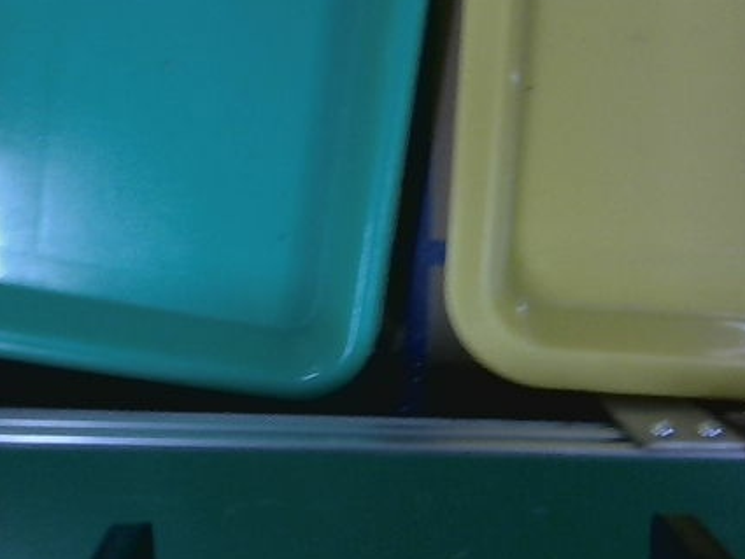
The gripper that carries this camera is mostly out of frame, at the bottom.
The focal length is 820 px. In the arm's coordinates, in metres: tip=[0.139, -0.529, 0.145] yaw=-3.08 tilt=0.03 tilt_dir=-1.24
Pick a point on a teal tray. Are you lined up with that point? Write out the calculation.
Teal tray: pixel (93, 67)
Spot straight below the gripper: (373, 365)
Offset right in the picture ≈ -0.098 m
Offset up in the picture ≈ 0.111 m
Picture right, in the arm's axes = (cos(yaw), sin(yaw)) = (cos(-3.08), sin(-3.08)) = (-0.998, -0.062)
Picture up, in the arm's axes = (-sin(yaw), cos(yaw)) = (0.062, -0.998)
Move = offset right * picture right + offset up * picture up = -0.098 * (-0.998, -0.062) + 0.111 * (0.062, -0.998) = (0.105, -0.105) m
Goal = tip + move = (0.139, -0.529) + (0.105, -0.105) = (0.244, -0.634) m
Distance to move = sqrt(0.105^2 + (-0.105)^2) = 0.148 m
Lined up (within 0.02 m)? 0.148 >= 0.02, so no
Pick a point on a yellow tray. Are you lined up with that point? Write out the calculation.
Yellow tray: pixel (674, 207)
Spot straight below the gripper: (373, 365)
Offset right in the picture ≈ 0.111 m
Offset up in the picture ≈ 0.057 m
Picture right, in the arm's axes = (cos(yaw), sin(yaw)) = (cos(-3.08), sin(-3.08)) = (-0.998, -0.062)
Picture up, in the arm's axes = (-sin(yaw), cos(yaw)) = (0.062, -0.998)
Move = offset right * picture right + offset up * picture up = 0.111 * (-0.998, -0.062) + 0.057 * (0.062, -0.998) = (-0.107, -0.064) m
Goal = tip + move = (0.139, -0.529) + (-0.107, -0.064) = (0.032, -0.593) m
Distance to move = sqrt((-0.107)^2 + (-0.064)^2) = 0.125 m
Lined up (within 0.02 m)? 0.125 >= 0.02, so no
